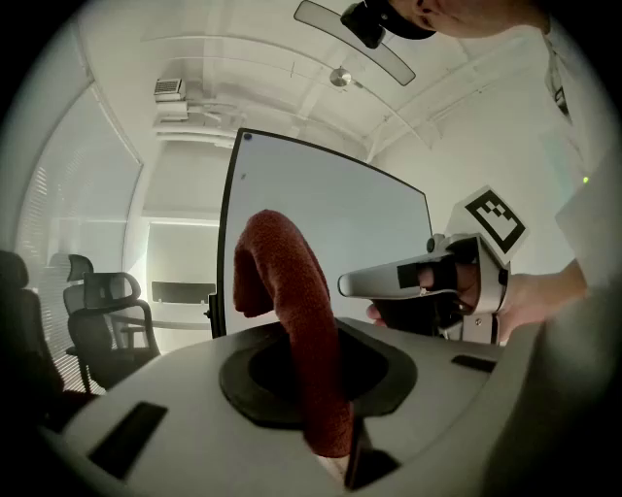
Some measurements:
If you stretched a string from point (413, 260) straight to the cloth @ (293, 321), how long would it be in inches? Roughly 4.3 inches in a straight line.
Looking at this photo, is the cloth @ (293, 321) or point (365, 253) farther from where the picture was taken? Point (365, 253), by depth.
Can you tell if point (202, 211) is closer to the camera than point (362, 192)? (yes/no) No.
how much deeper in the frame is point (292, 122) than point (340, 231)
I need it in inches. Point (292, 122) is farther by 58.9 inches.
In this image, which is closer: point (256, 198) or point (413, 260)? Should be point (413, 260).
What's the 3D distance point (256, 198) to point (202, 211) in inches? 68.9 inches
Estimate the real-world distance between point (362, 192) and point (365, 253). I need it in inches. roughly 10.9 inches
